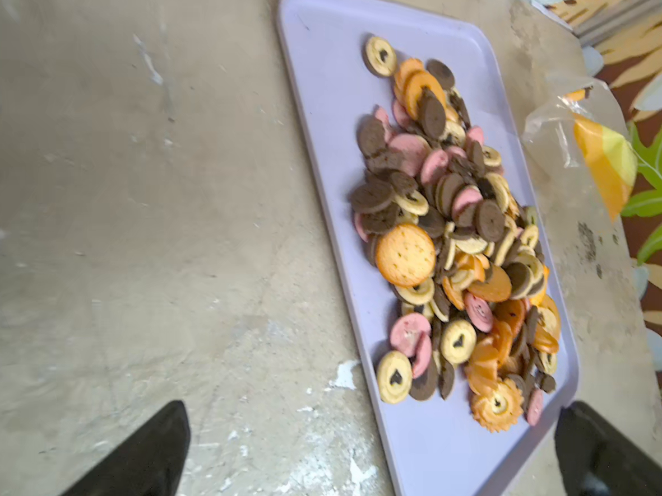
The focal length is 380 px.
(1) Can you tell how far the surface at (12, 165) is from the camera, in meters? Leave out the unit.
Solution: 0.173
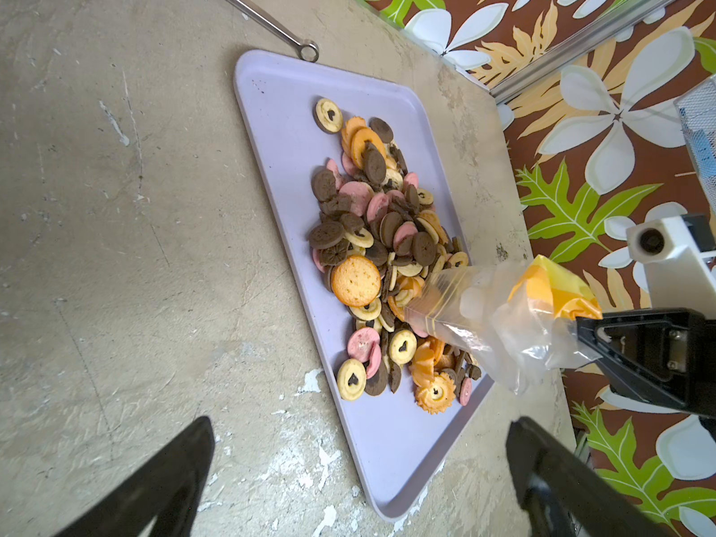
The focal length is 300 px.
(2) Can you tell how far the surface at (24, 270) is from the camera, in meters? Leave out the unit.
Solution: 0.147
